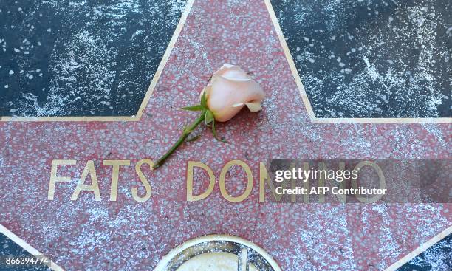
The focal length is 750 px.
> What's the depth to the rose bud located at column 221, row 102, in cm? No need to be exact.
78 cm from the camera.
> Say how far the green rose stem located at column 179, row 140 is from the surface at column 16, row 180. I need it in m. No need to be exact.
It's about 0.19 m.
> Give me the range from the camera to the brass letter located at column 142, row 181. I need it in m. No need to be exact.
Estimated at 0.82 m.
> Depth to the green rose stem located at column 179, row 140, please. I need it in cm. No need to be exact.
Roughly 81 cm from the viewpoint.
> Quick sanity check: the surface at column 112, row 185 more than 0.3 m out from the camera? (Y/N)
Y
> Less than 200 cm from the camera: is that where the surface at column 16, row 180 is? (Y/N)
Y
